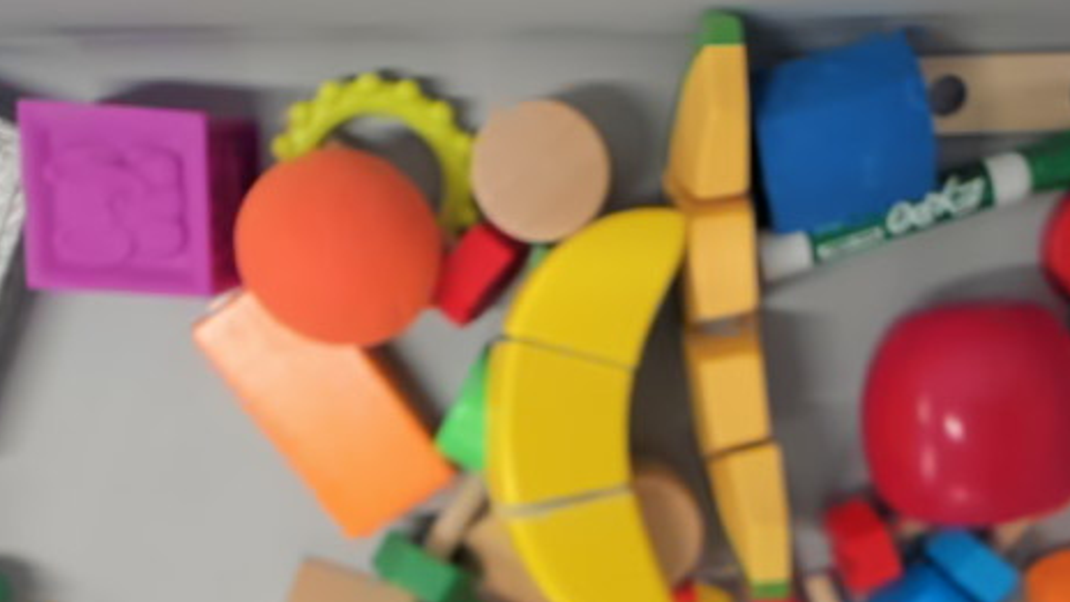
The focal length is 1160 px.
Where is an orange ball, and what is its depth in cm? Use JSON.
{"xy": [337, 245], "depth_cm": 34.3}
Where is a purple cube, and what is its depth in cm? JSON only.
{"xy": [130, 194], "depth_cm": 35.0}
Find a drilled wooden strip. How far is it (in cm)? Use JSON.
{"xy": [1041, 91], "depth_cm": 40.2}
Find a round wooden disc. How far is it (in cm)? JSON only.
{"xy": [540, 167], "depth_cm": 36.1}
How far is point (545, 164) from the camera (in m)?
0.361
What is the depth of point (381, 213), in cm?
34.7
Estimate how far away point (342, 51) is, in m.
0.381
